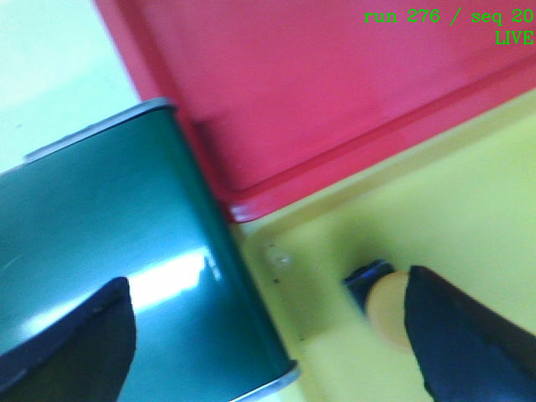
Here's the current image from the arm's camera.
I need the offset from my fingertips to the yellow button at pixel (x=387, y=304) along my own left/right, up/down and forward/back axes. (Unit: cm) right 6.3, down 6.3, forward 8.6
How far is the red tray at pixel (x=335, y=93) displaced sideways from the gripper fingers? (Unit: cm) right 4.6
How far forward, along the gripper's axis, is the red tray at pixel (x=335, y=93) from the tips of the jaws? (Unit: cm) 18.4
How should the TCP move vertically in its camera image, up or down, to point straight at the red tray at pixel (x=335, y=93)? up
